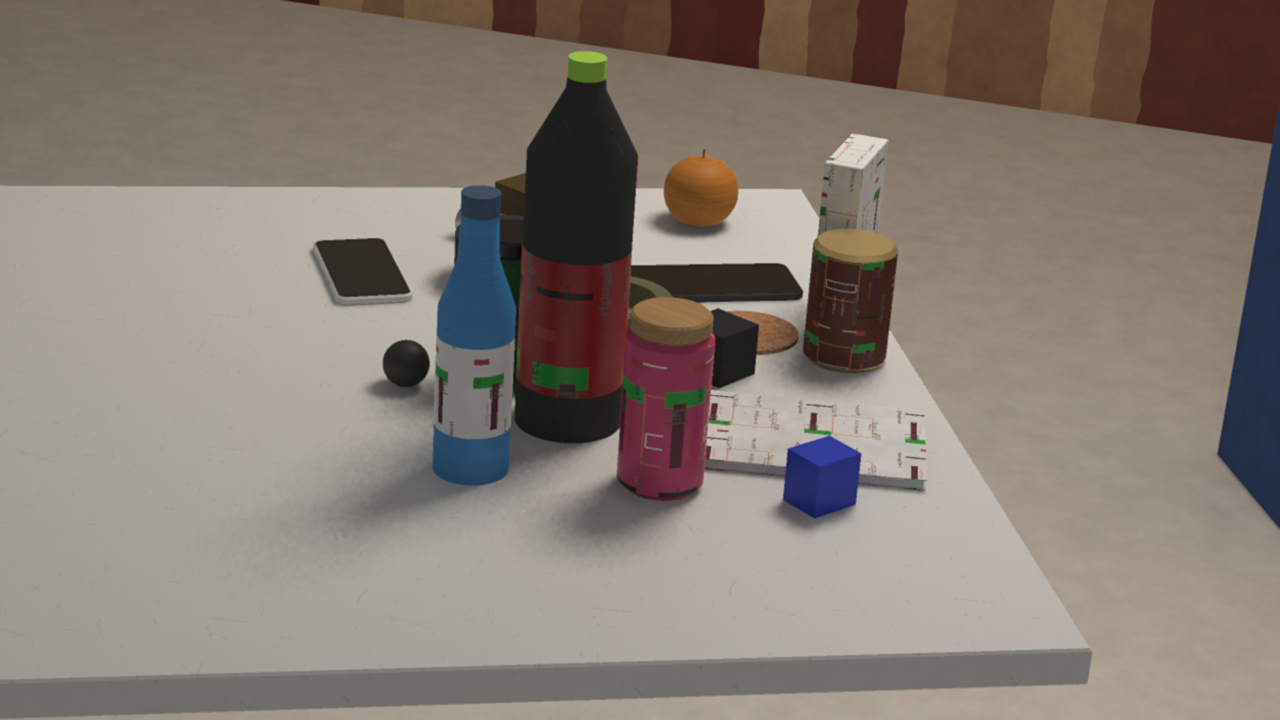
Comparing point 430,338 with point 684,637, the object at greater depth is point 430,338.
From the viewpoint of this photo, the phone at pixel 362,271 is 226 centimeters away.
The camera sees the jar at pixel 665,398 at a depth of 185 centimeters.
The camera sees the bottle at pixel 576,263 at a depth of 191 centimeters.
